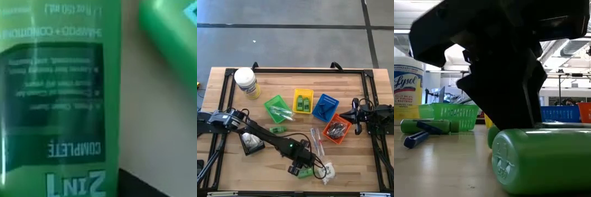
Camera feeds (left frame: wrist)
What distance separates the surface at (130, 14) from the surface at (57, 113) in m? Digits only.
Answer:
0.044
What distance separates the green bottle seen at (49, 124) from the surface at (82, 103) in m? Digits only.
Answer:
0.009
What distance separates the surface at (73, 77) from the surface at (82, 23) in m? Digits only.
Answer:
0.013
